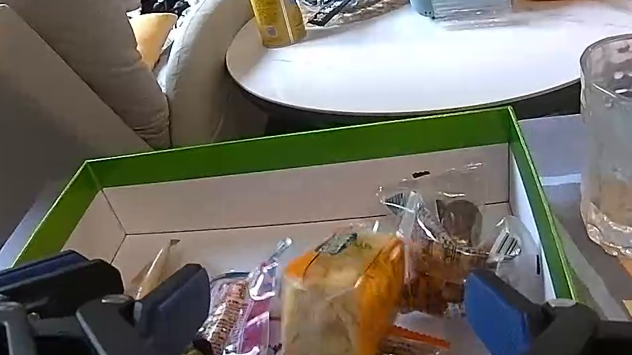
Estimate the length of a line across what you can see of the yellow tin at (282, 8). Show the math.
Real size ≈ 7.8 cm
Endpoints: (254, 16), (298, 5)
Apparent size = sqrt((298 - 254)^2 + (16 - 5)^2) = 45 px
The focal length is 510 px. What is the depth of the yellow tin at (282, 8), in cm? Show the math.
Distance = focal length * real size / apparent size = 510 * 7.8 / 45 = 88.4 cm
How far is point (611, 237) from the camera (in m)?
0.243
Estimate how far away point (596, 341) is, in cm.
8.2
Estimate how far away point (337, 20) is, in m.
0.895
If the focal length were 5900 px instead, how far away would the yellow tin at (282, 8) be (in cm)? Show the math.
Distance = focal length * real size / apparent size = 5900 * 7.8 / 45 = 1022.7 cm
